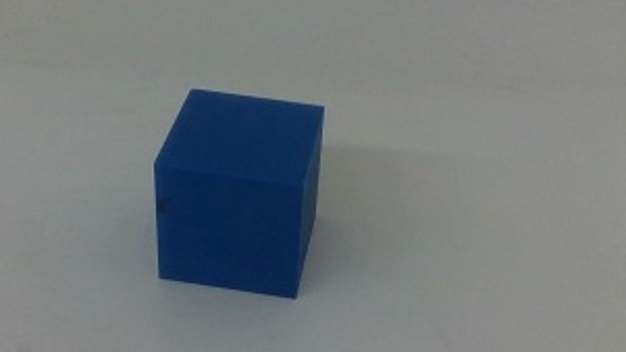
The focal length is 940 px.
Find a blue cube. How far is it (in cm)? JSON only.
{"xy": [238, 159], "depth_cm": 30.5}
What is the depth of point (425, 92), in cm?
45.0
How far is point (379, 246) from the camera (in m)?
0.352
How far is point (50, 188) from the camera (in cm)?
37.2
